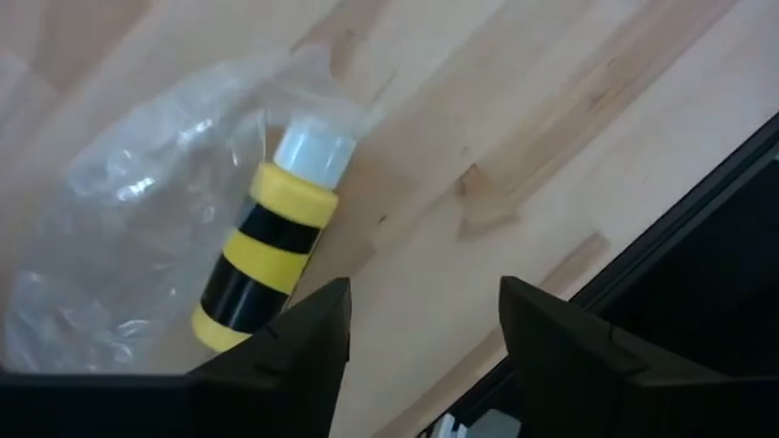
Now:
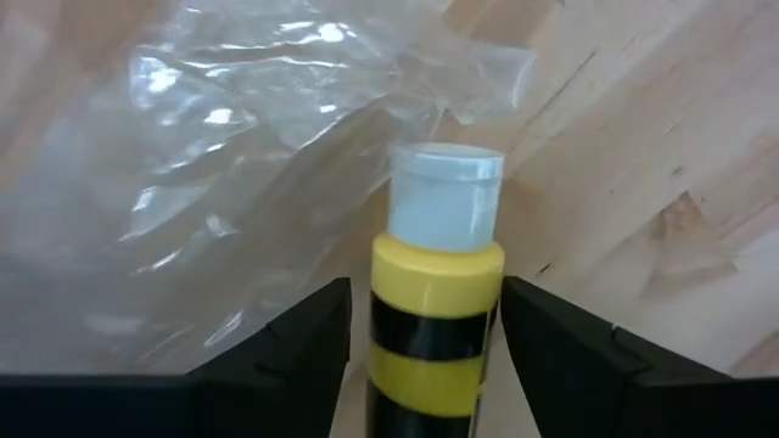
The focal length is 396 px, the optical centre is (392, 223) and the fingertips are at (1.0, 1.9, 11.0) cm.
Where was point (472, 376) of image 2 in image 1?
[296, 269]
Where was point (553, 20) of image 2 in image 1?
[364, 50]
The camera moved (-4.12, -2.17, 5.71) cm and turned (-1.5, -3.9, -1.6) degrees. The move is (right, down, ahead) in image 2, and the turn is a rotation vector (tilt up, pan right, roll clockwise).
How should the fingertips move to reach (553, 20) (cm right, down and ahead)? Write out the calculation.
Same point in image 1: (364, 50)
Lens distortion: small
Corrected for the turn = (364, 50) rotated by (1.5, 3.9, 1.6) degrees = (396, 38)
Shift in x = 396 - 553 = -157 px
Pixels from centre = 396 - 392 = 4 px
Depth = (focal length * move right - pixels from centre * move ahead) / shift = (396 * (-4.12) - 4 * 5.71) / (-157) = (-1631.52 - 22.84) / (-157) = -1654.36 / (-157) = 10.5 cm
Right of the camera = (x - centre x) * depth / focal length = (553 - 392) * 10.5 / 396 = 4.3 cm
Down from the camera = (y - centre y) * depth / focal length = (20 - 223) * 10.5 / 396 = -5.4 cm
From the fingertips = (right, down, depth) - fingertips = (4.3, -5.4, 10.5) - (1.0, 1.9, 11.0) = (3.3, -7.3, -0.5) cm
Is that point where the fingertips would close? no
